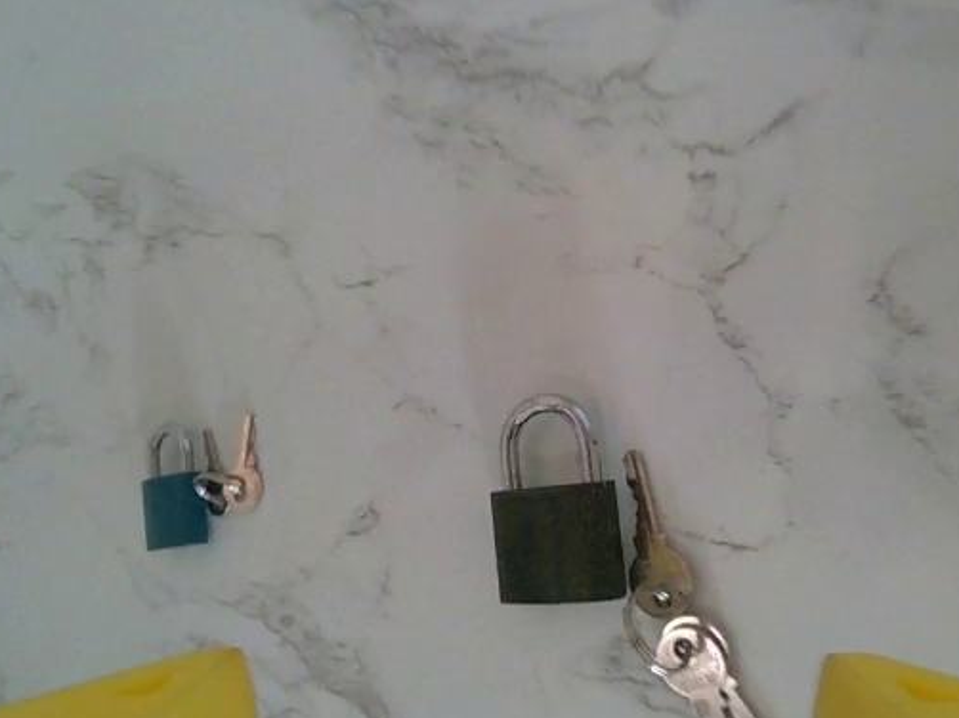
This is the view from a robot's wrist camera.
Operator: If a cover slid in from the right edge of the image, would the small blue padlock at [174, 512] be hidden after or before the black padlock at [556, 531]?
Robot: after
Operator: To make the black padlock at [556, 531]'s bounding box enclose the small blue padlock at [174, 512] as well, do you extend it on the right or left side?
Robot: left
